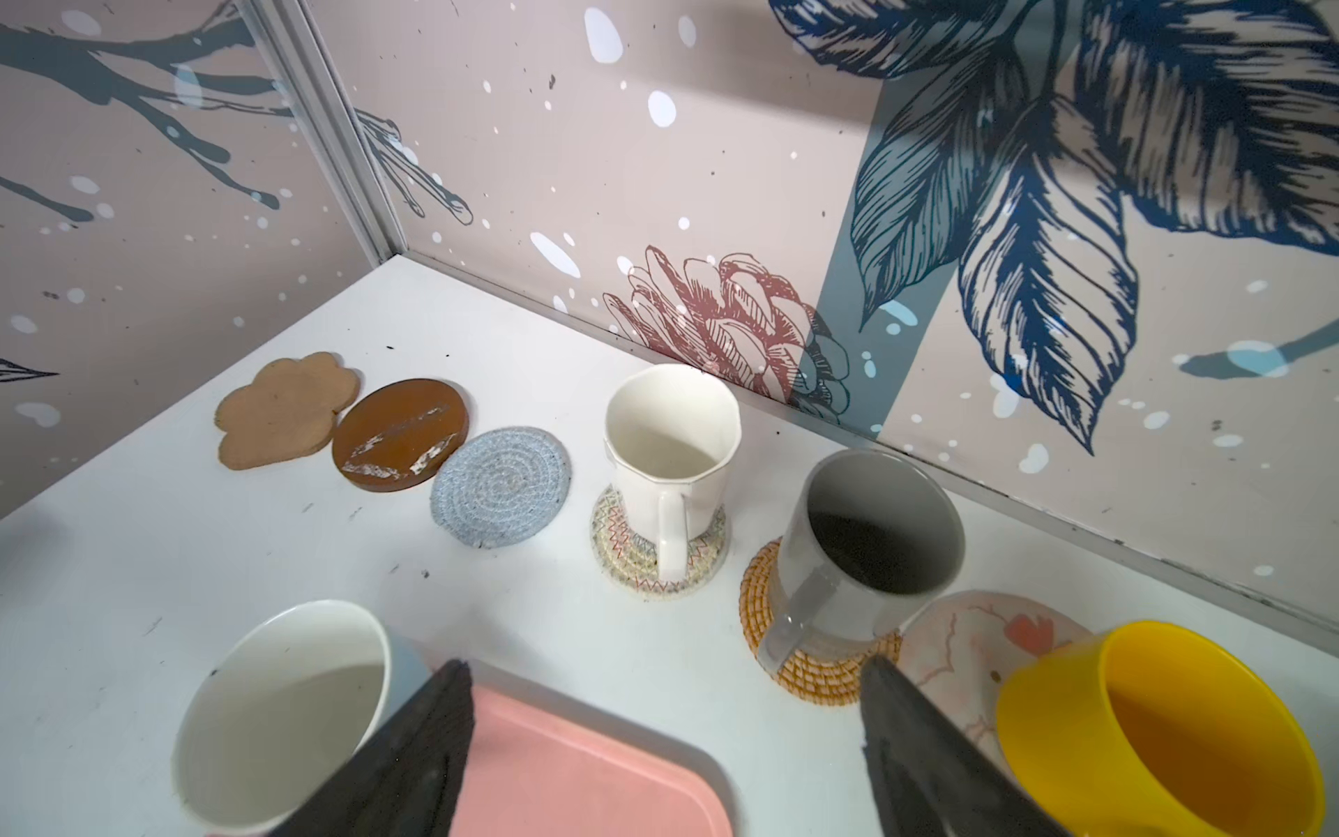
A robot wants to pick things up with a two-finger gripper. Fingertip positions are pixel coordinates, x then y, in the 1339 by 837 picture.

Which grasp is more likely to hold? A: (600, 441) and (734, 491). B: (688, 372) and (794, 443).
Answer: A

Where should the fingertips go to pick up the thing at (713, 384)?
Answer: [[600, 446], [742, 469]]

